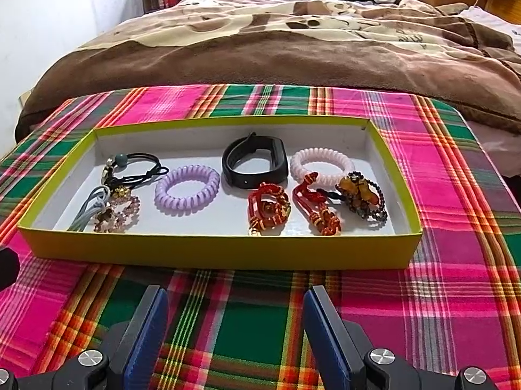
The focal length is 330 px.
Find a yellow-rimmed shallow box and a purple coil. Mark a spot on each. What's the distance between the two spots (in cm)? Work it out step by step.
Yellow-rimmed shallow box: pixel (210, 237), depth: about 18.5 cm
Purple coil: pixel (195, 173), depth: about 27.8 cm
Gap across the image: about 5.1 cm
Depth gap = 27.8 - 18.5 = 9.3 cm
Straight-line distance = sqrt(gap across the image^2 + depth gap^2) = sqrt(5.1^2 + 9.3^2) = 10.6 cm
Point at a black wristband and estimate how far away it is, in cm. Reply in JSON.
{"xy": [239, 148], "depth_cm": 29.0}
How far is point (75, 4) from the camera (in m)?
1.585
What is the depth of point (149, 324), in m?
0.096
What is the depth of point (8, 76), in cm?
125.5
